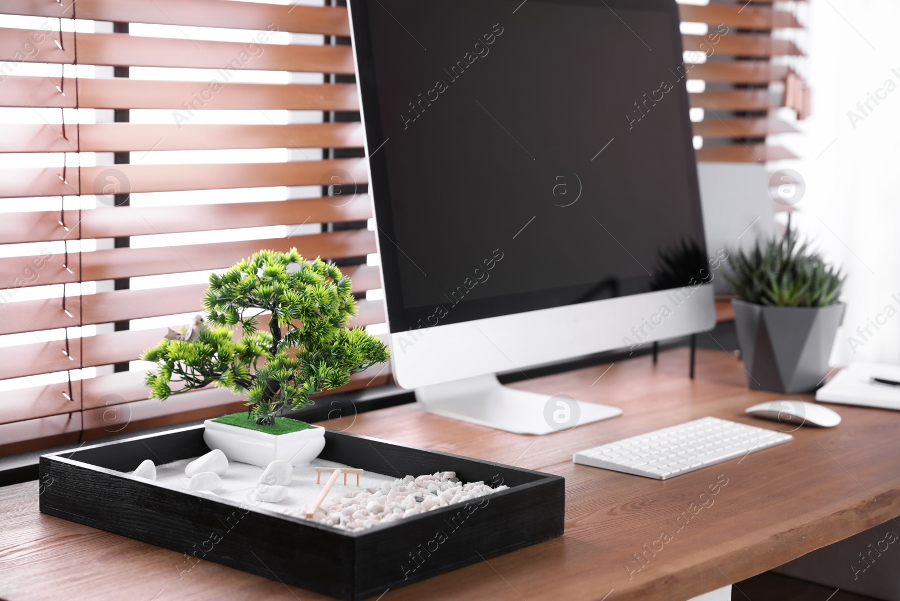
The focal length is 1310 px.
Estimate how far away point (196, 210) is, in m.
1.43
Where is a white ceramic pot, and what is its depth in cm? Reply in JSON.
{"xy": [264, 444], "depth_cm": 121.3}
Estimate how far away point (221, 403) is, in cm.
147.5
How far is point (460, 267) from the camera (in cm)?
135.5
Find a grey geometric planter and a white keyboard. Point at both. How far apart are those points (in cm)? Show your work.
Grey geometric planter: pixel (786, 344), depth: about 160.0 cm
White keyboard: pixel (679, 448), depth: about 135.0 cm
Difference across the image: about 20.0 cm
Depth difference = 160.0 - 135.0 = 25.0 cm
Straight-line distance = sqrt(difference across the image^2 + depth difference^2) = sqrt(20.0^2 + 25.0^2) = 32.0 cm
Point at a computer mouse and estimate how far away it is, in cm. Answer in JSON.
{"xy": [796, 413], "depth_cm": 146.5}
